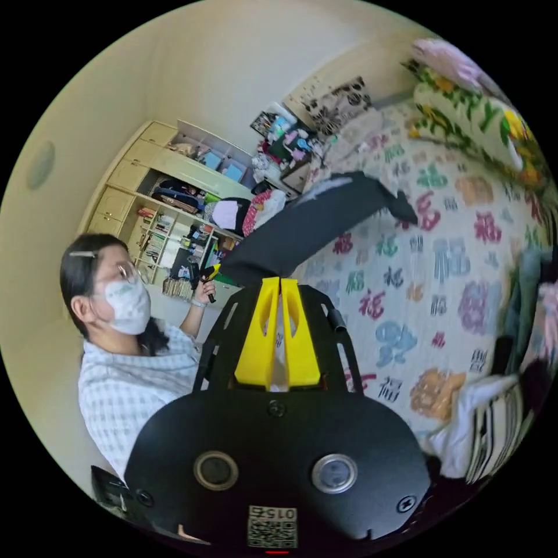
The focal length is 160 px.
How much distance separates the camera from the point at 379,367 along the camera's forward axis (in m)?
0.446

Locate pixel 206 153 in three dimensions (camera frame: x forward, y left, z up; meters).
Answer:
(1.990, 1.179, 2.114)

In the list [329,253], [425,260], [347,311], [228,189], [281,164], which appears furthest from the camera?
[228,189]

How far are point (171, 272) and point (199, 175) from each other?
5.002 feet

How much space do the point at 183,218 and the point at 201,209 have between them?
0.319m

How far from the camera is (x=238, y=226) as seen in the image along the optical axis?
1736mm

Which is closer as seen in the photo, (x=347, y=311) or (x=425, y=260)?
(x=425, y=260)

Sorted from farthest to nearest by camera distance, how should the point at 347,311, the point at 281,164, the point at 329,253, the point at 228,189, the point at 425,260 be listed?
1. the point at 228,189
2. the point at 281,164
3. the point at 329,253
4. the point at 347,311
5. the point at 425,260

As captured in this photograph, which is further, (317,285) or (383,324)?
(317,285)

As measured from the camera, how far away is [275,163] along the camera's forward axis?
1.705 meters

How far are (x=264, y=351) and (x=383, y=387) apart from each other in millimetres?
575

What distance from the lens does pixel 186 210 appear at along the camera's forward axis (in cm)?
196.2

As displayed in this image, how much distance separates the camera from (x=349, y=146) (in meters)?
0.888

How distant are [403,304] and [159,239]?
2.924m

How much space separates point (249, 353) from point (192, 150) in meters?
3.131

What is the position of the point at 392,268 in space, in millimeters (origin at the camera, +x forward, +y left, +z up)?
(514, -415, 56)

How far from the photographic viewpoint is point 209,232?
2.195 metres

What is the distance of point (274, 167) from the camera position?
5.647 ft

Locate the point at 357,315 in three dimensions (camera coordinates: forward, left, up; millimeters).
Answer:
(584, -303, -123)

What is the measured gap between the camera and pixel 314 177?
1183 millimetres

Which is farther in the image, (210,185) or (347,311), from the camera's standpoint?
(210,185)

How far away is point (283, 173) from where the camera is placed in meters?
1.673
